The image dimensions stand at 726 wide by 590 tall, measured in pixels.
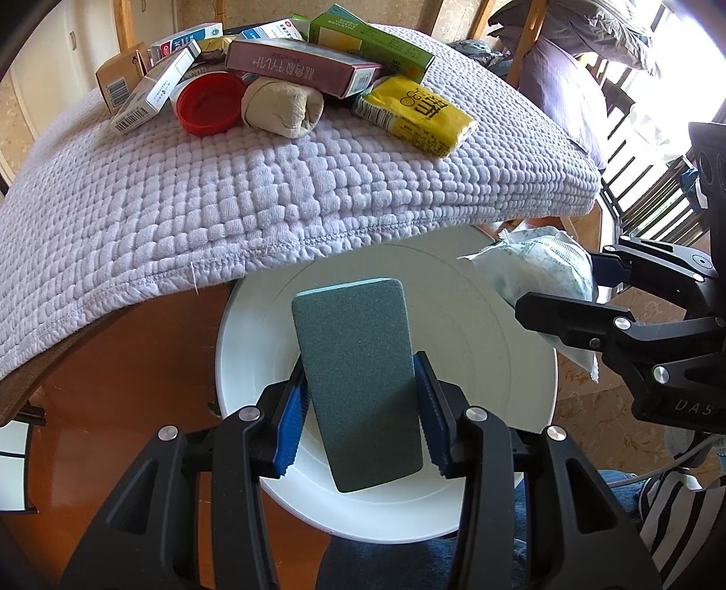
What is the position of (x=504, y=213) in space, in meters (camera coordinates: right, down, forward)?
(0.112, -0.064, 0.189)

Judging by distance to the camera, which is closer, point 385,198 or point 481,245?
point 385,198

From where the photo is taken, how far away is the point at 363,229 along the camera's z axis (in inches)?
5.19

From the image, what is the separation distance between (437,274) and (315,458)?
22.3 centimetres

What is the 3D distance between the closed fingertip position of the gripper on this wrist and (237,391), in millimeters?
93

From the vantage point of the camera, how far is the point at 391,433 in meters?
0.099

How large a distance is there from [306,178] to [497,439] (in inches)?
5.02

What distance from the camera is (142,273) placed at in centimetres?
9.2

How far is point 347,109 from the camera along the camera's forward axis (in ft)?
0.520

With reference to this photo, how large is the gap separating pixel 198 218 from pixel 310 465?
213mm

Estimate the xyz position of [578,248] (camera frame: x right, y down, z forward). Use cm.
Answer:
(11.1, -2.4, 10.8)

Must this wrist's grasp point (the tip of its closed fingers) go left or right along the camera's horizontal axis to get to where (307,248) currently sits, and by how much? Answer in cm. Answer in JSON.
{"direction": "left", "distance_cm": 2.2}

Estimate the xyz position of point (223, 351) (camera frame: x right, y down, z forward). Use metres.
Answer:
(-0.087, 0.035, 0.161)

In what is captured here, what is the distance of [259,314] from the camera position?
0.212 m

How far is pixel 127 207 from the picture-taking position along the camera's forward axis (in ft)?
0.339

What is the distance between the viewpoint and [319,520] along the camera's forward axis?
13.2 cm

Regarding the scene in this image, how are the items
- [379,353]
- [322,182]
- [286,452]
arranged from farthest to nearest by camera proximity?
1. [322,182]
2. [379,353]
3. [286,452]

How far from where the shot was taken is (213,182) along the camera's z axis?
0.119 metres

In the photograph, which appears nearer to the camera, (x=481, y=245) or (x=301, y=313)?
(x=301, y=313)

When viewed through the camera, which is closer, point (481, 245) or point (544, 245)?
point (544, 245)

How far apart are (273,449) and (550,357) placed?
240mm

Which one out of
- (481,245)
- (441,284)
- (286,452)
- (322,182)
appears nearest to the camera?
(286,452)

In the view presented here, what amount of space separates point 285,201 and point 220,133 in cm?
7.9

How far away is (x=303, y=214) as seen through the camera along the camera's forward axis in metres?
0.117

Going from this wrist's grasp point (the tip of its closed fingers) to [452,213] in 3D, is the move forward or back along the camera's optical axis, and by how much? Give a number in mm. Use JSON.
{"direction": "forward", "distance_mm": 26}

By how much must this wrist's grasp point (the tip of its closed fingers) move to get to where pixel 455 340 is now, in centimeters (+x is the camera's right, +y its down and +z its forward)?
(10.7, 1.4, 16.5)

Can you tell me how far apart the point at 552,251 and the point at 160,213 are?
0.186 m
